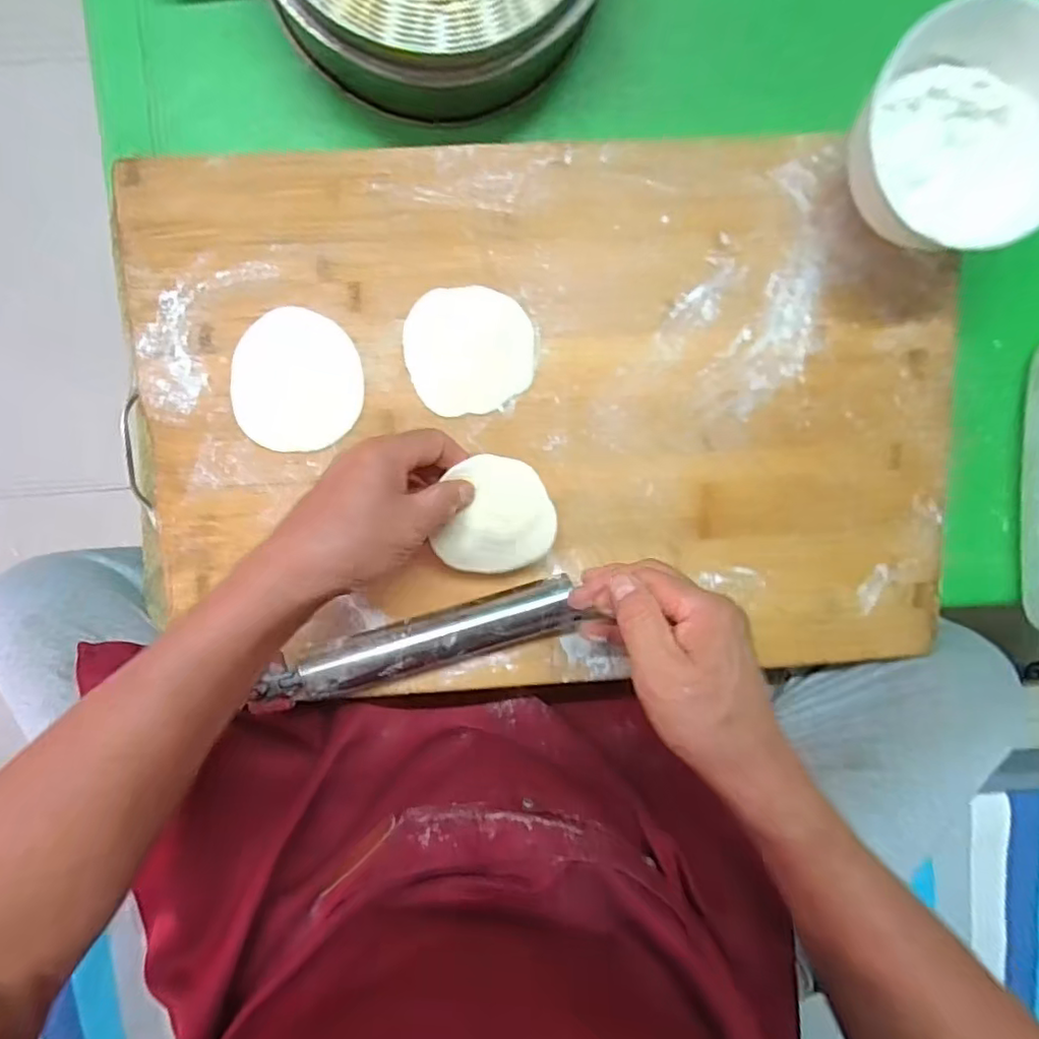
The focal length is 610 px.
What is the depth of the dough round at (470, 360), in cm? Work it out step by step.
Opposite edges: (402, 351), (537, 351)
Actual size ≈ 9.6 cm
Size in the image = 537 − 402 = 135 px
Depth = focal length × actual size ÷ size in the image = 610 × 9.6 ÷ 135 = 43.4 cm
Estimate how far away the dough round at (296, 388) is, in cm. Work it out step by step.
Opposite edges: (296, 307), (296, 453)
Actual size ≈ 10.4 cm
Size in the image = 453 − 307 = 146 px
Depth = focal length × actual size ÷ size in the image = 610 × 10.4 ÷ 146 = 43.5 cm
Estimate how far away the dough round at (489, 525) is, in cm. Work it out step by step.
Opposite edges: (430, 539), (556, 538)
Actual size ≈ 8.5 cm
Size in the image = √((556 − 430)² + (539 − 538)²) = 126 px
Depth = focal length × actual size ÷ size in the image = 610 × 8.5 ÷ 126 = 41.2 cm
